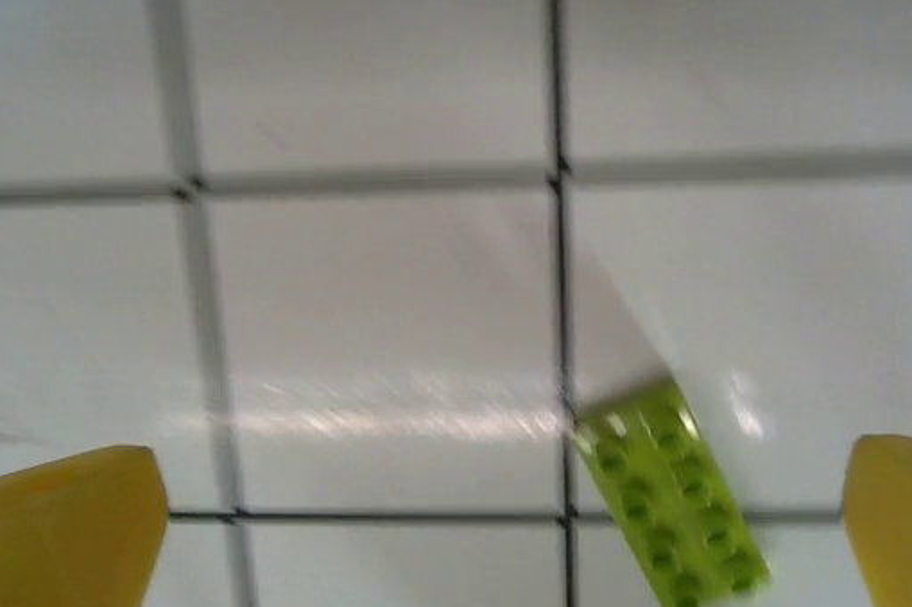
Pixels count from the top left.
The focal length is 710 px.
[request] Looking at a transparency of this image from its reverse side, is the brick at (674, 498) to the right or left?
[reply] left
[request] If the robot turned its wrist camera as little as possible so that the brick at (674, 498) just slipped out of view, would it turn left or right?
[reply] left
